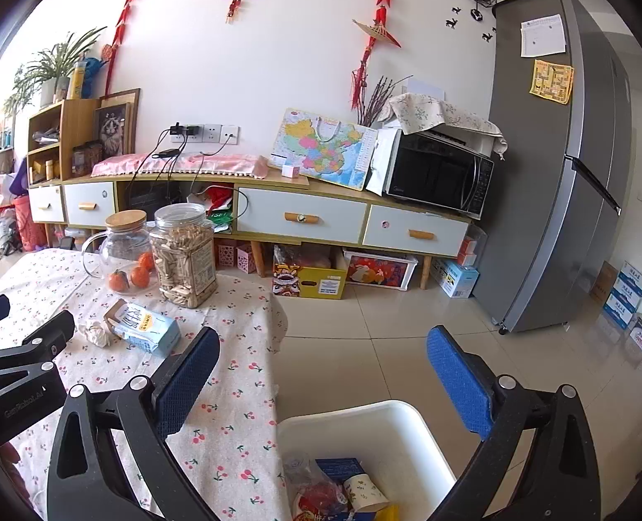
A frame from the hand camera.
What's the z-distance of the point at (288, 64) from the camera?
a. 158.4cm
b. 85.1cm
b. 85.1cm
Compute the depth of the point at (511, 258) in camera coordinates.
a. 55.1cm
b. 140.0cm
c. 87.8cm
c. 87.8cm
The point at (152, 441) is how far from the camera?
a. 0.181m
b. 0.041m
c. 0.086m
b. 0.041m
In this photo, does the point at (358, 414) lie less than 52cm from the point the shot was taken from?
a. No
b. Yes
b. Yes
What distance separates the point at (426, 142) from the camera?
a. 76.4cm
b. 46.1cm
a. 76.4cm
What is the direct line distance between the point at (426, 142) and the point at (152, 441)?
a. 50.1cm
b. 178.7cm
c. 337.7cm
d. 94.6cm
d. 94.6cm
